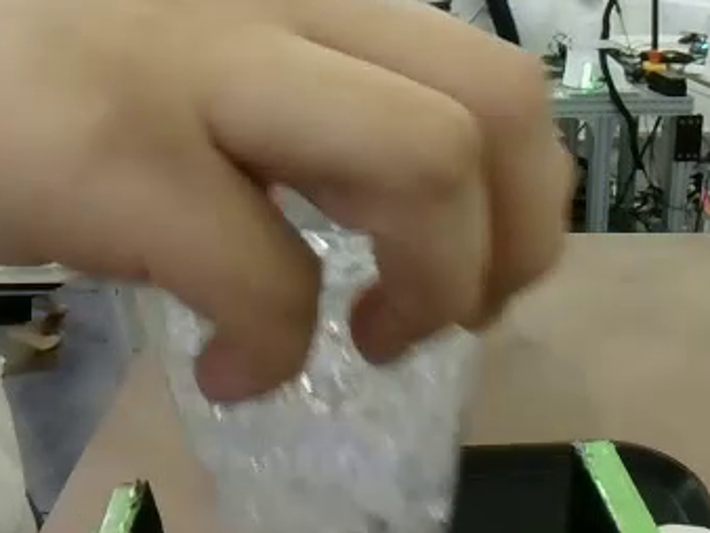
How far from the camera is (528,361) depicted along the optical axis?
1.853 feet

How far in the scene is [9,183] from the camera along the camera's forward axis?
106 mm

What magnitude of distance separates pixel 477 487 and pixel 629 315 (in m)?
0.266

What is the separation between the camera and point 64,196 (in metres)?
0.107

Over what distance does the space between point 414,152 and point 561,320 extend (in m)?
0.536

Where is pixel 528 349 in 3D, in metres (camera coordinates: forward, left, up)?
(0.582, -0.136, -0.065)

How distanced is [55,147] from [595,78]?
92.74 inches

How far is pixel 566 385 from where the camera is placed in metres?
0.533

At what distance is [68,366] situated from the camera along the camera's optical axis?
7.333 feet

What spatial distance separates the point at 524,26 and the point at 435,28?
0.538 m

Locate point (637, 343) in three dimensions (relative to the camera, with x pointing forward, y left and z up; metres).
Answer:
(0.581, -0.229, -0.062)

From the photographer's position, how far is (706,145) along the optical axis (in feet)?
8.245

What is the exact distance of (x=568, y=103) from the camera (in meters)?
2.161

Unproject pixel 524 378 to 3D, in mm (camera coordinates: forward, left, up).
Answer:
(541, -124, -83)

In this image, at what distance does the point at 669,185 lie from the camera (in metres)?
2.292

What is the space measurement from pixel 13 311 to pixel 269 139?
7.924ft

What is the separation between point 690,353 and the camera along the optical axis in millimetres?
562
